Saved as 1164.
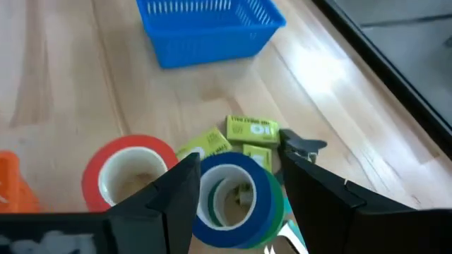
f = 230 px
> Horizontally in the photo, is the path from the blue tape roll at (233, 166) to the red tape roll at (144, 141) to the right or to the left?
left
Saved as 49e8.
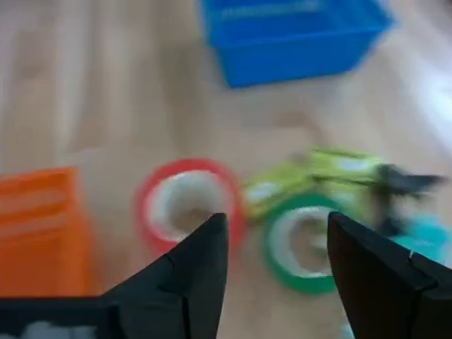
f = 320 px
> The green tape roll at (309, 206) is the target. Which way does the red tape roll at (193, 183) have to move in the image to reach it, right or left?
right
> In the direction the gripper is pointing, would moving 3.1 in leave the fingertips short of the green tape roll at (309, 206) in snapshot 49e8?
yes
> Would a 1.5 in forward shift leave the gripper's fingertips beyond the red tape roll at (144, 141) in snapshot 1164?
no
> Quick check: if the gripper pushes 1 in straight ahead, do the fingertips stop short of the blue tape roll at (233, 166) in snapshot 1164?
yes
